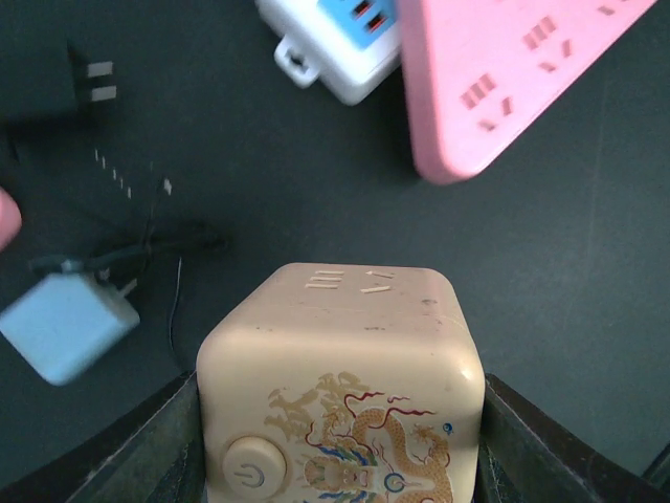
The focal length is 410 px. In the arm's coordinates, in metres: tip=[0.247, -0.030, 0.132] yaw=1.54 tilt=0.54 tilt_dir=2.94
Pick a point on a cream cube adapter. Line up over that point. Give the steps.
Cream cube adapter: at (340, 379)
Where the gripper would land: (338, 396)
Offset right in the image: about -0.001 m
Offset up in the image: about 0.009 m
Image right, in the arm's axes = (cos(yaw), sin(yaw)) = (cos(1.54), sin(1.54)) = (0.031, 1.000)
Image up, in the arm's axes = (-sin(yaw), cos(yaw)) = (-1.000, 0.031)
Move = offset right * image right + offset up * image up = -0.001 * (0.031, 1.000) + 0.009 * (-1.000, 0.031) = (-0.009, -0.001) m
Goal = tip + move = (0.247, -0.030) + (-0.009, -0.001) = (0.238, -0.031) m
Distance to move = sqrt((-0.009)^2 + (-0.001)^2) = 0.009 m
Already lined up (within 0.02 m)? 0.009 < 0.02, so yes
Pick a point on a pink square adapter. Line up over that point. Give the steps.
Pink square adapter: at (487, 63)
Where the gripper would land: (338, 396)
Offset right in the image: about 0.074 m
Offset up in the image: about 0.128 m
Image right, in the arm's axes = (cos(yaw), sin(yaw)) = (cos(1.54), sin(1.54)) = (0.031, 1.000)
Image up, in the arm's axes = (-sin(yaw), cos(yaw)) = (-1.000, 0.031)
Move = offset right * image right + offset up * image up = 0.074 * (0.031, 1.000) + 0.128 * (-1.000, 0.031) = (-0.126, 0.078) m
Goal = tip + move = (0.247, -0.030) + (-0.126, 0.078) = (0.121, 0.048) m
Distance to move = sqrt((-0.126)^2 + 0.078^2) = 0.148 m
Already lined up (within 0.02 m)? 0.148 >= 0.02, so no
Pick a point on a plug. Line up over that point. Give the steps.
Plug: at (45, 81)
Where the gripper would land: (338, 396)
Offset right in the image: about -0.133 m
Offset up in the image: about 0.124 m
Image right, in the arm's axes = (cos(yaw), sin(yaw)) = (cos(1.54), sin(1.54)) = (0.031, 1.000)
Image up, in the arm's axes = (-sin(yaw), cos(yaw)) = (-1.000, 0.031)
Move = offset right * image right + offset up * image up = -0.133 * (0.031, 1.000) + 0.124 * (-1.000, 0.031) = (-0.128, -0.129) m
Goal = tip + move = (0.247, -0.030) + (-0.128, -0.129) = (0.119, -0.159) m
Distance to move = sqrt((-0.128)^2 + (-0.129)^2) = 0.182 m
Already lined up (within 0.02 m)? 0.182 >= 0.02, so no
